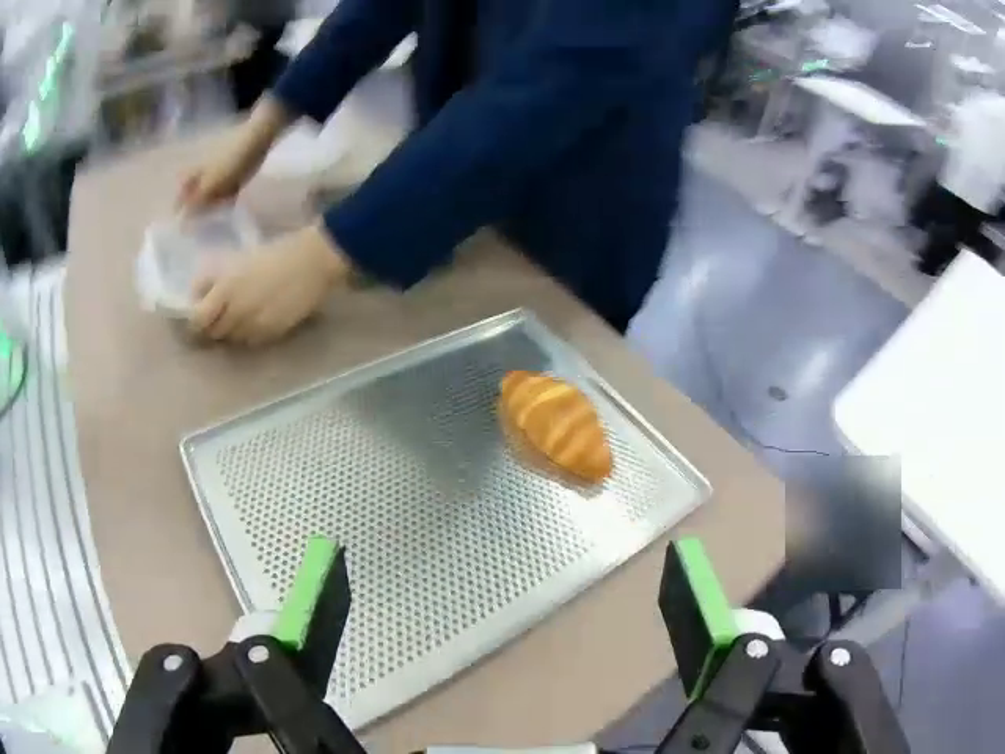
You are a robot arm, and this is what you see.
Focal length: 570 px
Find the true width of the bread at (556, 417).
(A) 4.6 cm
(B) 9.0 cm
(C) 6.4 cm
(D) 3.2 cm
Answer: C
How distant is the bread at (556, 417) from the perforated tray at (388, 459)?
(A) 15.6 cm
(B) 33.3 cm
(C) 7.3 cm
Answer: A
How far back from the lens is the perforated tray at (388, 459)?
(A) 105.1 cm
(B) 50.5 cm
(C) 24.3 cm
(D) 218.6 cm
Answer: B
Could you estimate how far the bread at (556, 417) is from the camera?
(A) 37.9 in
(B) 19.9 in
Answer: B
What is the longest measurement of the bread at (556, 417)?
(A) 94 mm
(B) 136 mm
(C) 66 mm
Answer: B
